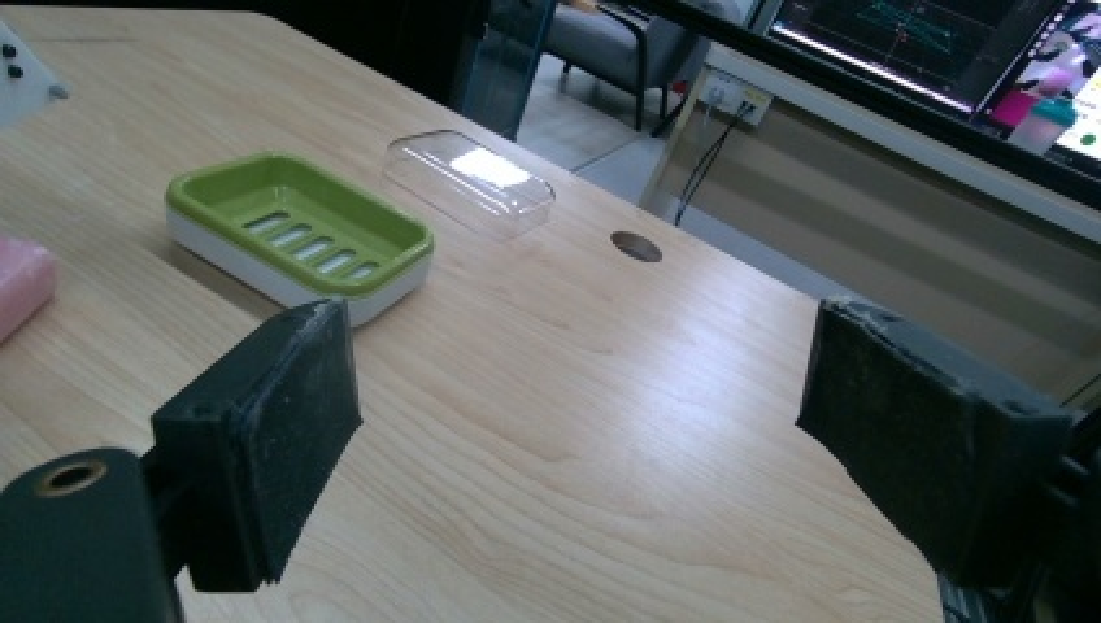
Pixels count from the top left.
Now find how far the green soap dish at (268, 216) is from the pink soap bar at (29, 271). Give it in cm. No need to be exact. 12
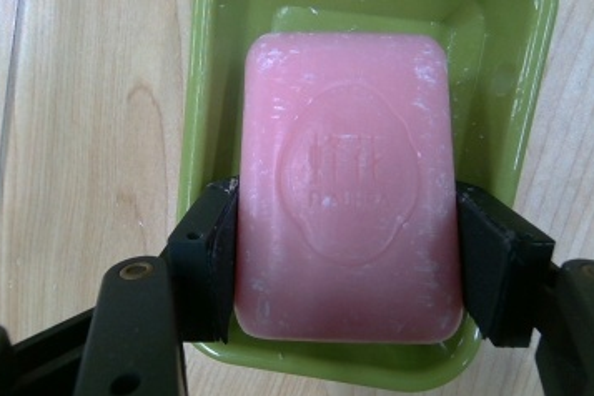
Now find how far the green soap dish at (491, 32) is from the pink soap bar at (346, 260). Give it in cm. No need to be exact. 8
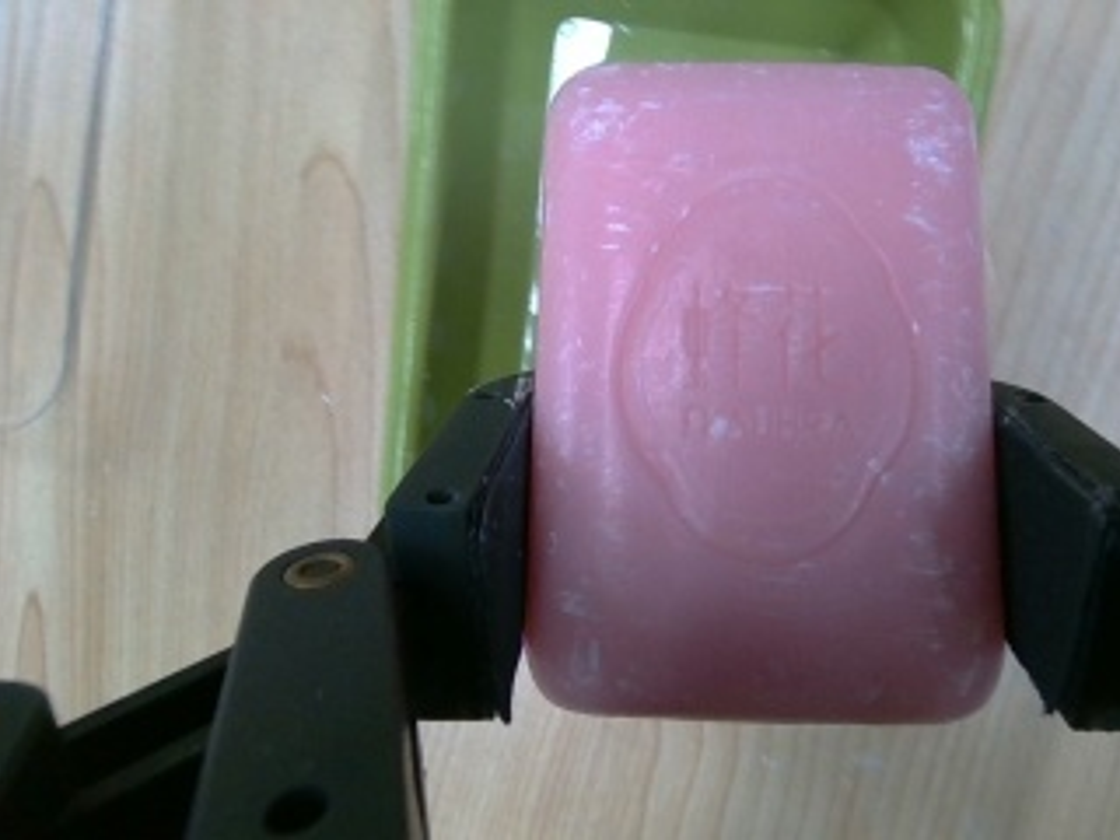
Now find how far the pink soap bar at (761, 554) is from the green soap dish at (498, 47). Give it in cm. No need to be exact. 11
